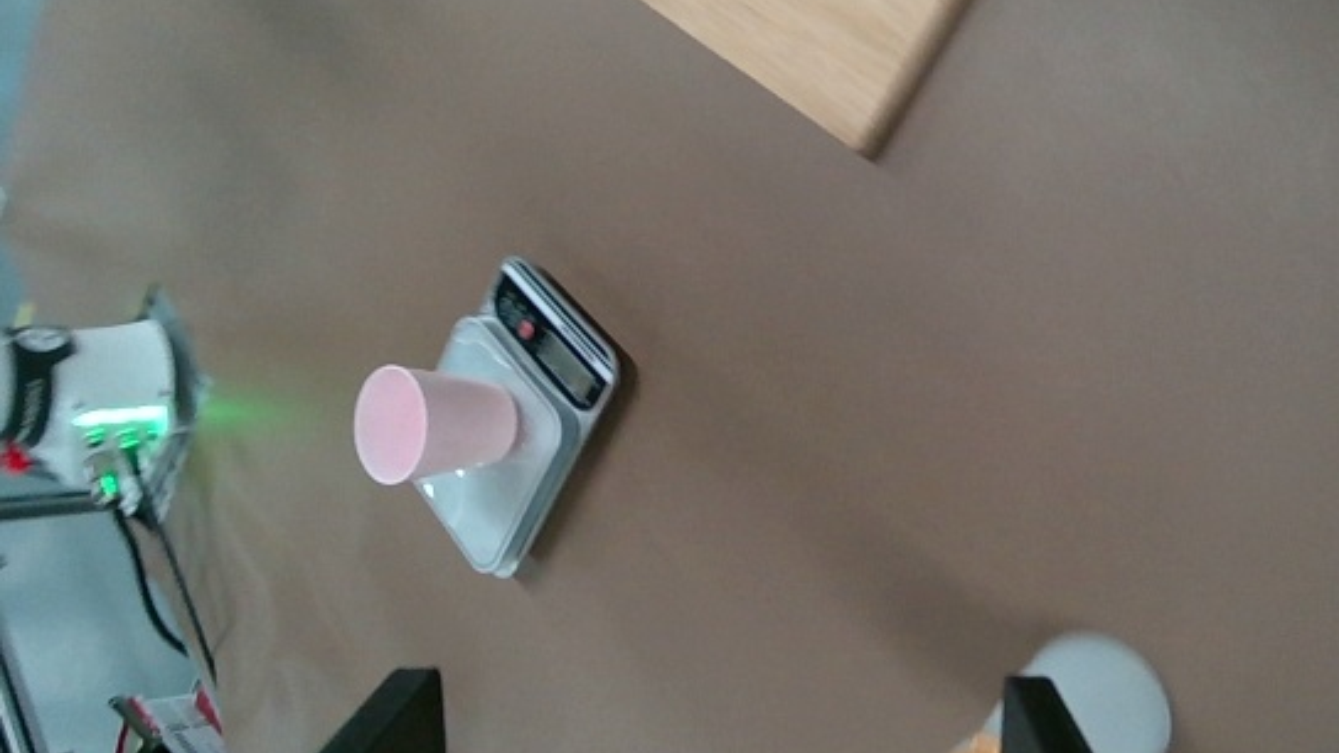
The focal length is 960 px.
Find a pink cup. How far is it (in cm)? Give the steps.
Pixel: (424, 424)
Endpoints: (355, 424), (518, 424)
Apparent size = 518 - 355 = 163 px
True size ≈ 10.4 cm
Distance = focal length * true size / apparent size = 960 * 10.4 / 163 = 61.3 cm
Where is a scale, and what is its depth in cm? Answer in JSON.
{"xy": [527, 343], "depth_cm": 68.2}
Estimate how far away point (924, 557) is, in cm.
51.8
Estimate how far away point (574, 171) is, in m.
0.691
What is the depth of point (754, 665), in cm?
58.3
